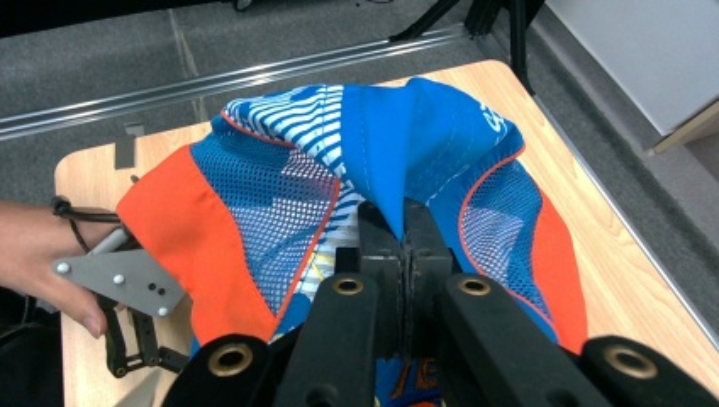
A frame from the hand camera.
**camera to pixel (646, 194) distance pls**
1.22 m

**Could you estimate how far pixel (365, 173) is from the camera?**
0.10 m

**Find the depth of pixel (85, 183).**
0.40 m

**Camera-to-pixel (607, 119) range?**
1.36 m

